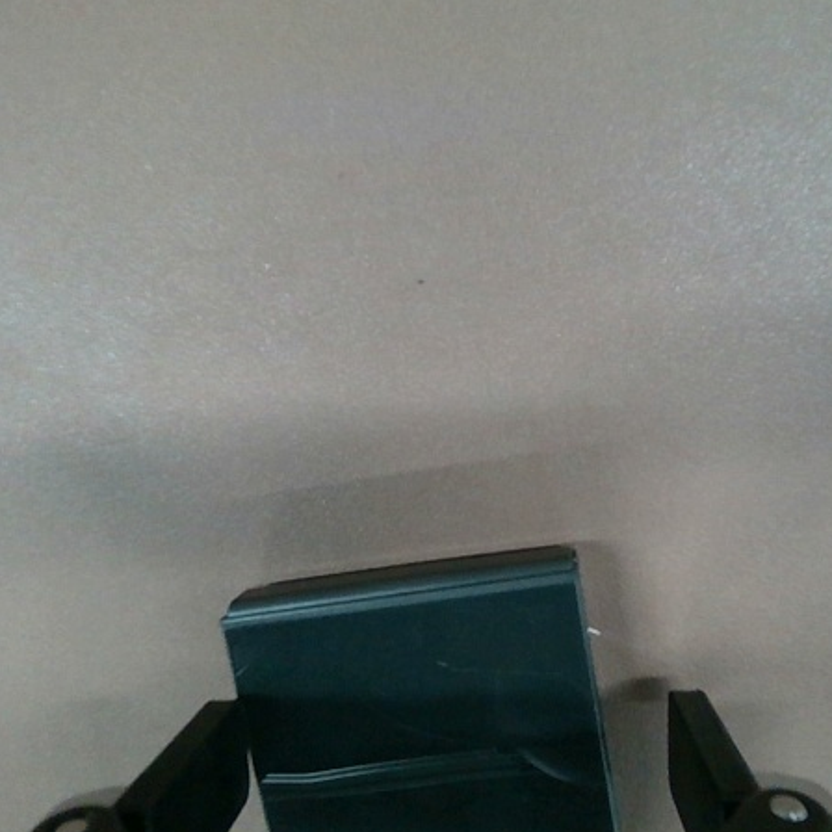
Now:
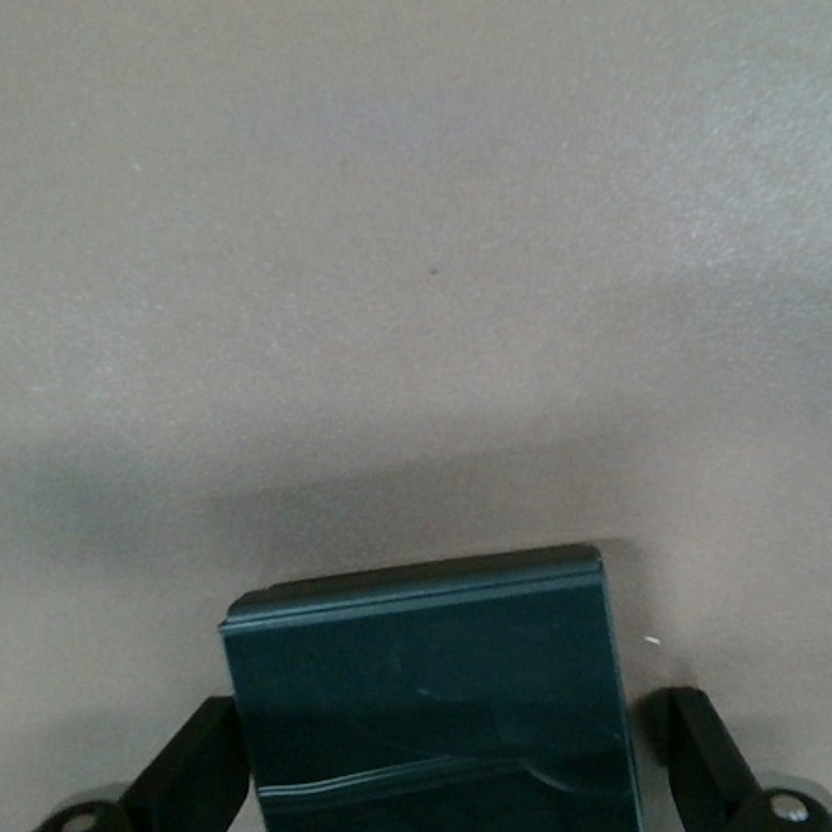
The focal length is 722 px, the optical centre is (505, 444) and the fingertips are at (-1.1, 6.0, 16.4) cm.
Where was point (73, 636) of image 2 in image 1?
[79, 619]
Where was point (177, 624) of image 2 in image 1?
[182, 616]
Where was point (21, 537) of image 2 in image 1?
[28, 515]
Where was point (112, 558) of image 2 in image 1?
[117, 544]
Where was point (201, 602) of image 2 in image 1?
[204, 595]
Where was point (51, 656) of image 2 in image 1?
[58, 639]
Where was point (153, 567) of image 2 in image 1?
[157, 557]
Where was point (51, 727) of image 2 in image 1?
[59, 711]
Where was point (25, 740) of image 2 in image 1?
[33, 723]
